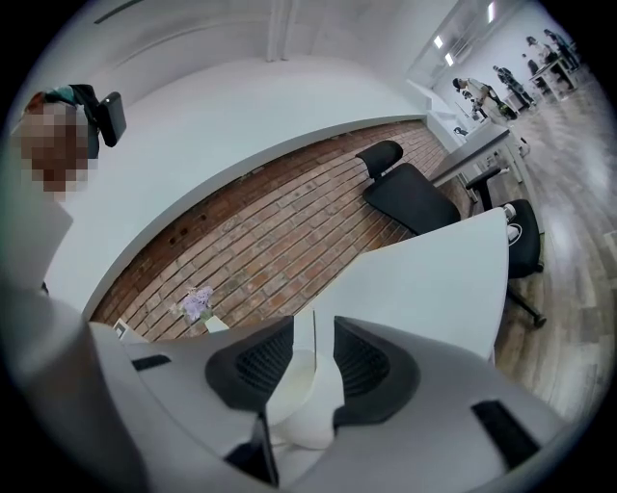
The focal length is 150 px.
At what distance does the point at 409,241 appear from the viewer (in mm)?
448

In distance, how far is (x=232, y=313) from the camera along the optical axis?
573mm

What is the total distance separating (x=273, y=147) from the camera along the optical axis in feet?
2.110

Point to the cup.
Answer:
[298, 410]

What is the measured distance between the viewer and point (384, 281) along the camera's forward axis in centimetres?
37.8

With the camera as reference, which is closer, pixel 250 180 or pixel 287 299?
pixel 287 299

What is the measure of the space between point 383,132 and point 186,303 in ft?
6.154

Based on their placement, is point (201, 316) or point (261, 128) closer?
point (201, 316)

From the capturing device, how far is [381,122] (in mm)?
1044

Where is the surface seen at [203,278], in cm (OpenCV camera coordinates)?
(-48.4, 15.1, 57.5)

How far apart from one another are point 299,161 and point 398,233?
2.535ft

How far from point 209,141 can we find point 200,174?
8.87 inches

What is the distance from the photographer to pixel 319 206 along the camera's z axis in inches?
30.40

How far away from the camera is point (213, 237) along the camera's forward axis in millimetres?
622

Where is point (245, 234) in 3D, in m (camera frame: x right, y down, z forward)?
(-0.305, -0.054, 0.658)

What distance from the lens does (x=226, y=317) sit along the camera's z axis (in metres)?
0.563

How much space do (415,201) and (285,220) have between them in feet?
2.402

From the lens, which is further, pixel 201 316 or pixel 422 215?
pixel 422 215

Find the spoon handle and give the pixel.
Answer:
(314, 332)
